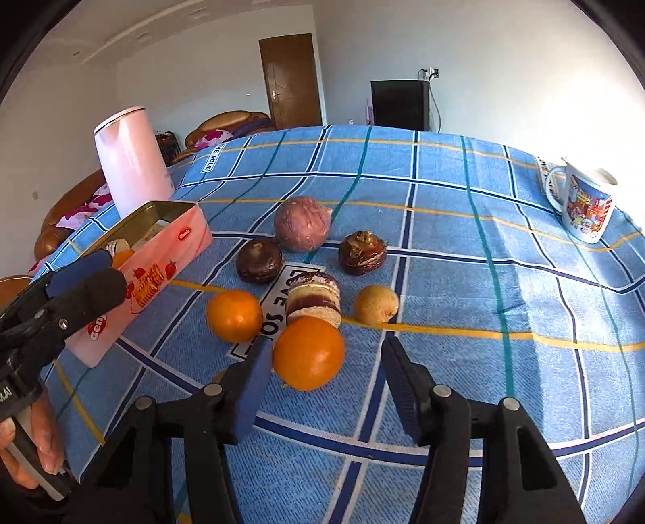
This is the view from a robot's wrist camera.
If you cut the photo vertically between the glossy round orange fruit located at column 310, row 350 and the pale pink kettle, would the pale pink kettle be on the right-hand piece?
no
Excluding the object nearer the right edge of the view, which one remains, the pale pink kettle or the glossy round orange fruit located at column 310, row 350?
the pale pink kettle
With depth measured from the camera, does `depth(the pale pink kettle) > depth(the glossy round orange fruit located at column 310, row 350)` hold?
yes
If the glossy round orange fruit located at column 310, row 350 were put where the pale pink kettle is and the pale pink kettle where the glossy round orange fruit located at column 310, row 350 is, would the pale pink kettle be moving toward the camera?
yes
